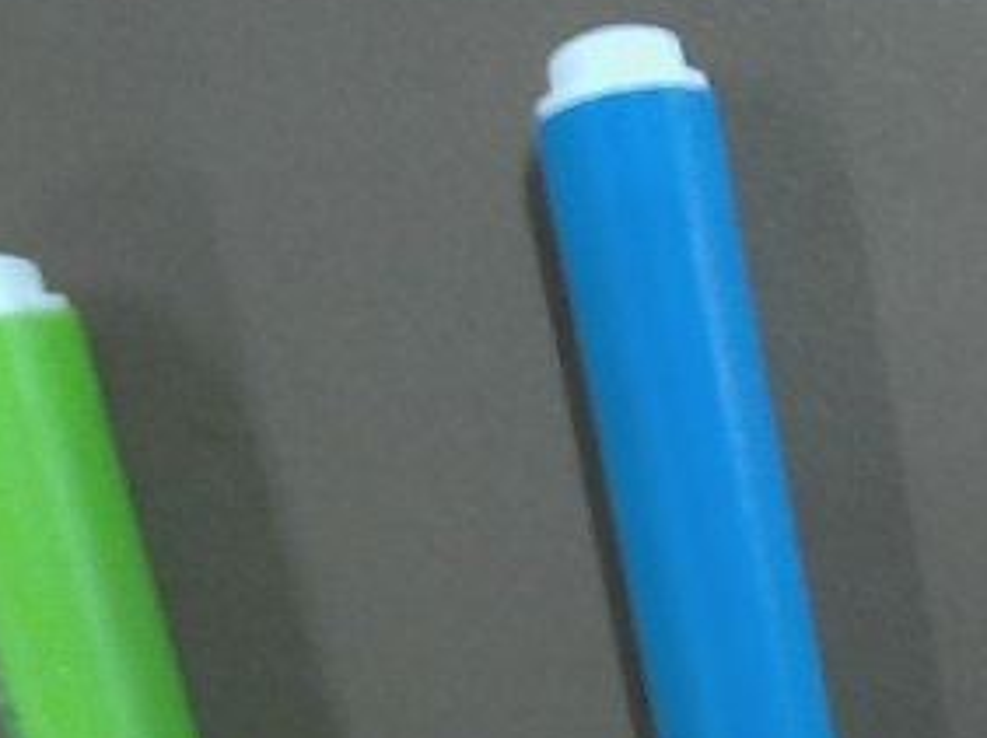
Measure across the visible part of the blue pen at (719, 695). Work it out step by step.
True size: about 1.5 cm
Edge pixels: (653, 709), (821, 676)
Apparent size = sqrt((821 - 653)^2 + (709 - 676)^2) = 171 px
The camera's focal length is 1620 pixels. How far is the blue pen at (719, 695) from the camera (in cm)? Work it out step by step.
Depth = focal length * true size / apparent size = 1620 * 1.5 / 171 = 14.2 cm
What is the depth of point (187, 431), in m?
0.152
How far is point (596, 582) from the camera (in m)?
0.154
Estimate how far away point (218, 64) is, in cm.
15.0
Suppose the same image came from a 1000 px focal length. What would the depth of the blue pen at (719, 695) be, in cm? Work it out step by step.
Depth = focal length * true size / apparent size = 1000 * 1.5 / 171 = 8.8 cm
